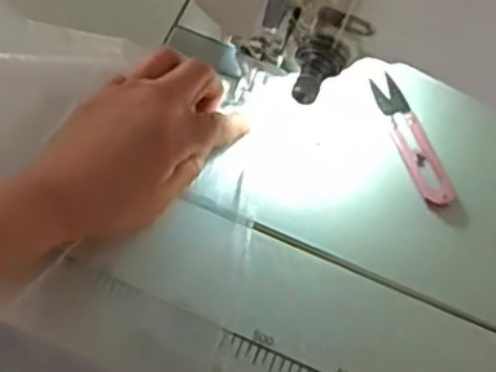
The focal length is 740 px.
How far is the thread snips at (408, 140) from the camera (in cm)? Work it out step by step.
Edges: (382, 74), (449, 206)
Real span ≈ 9.8 cm
Span in the image = sqrt((449 - 382)^2 + (206 - 74)^2) = 148 px
Depth = focal length * real span / span in the image = 740 * 9.8 / 148 = 49.0 cm
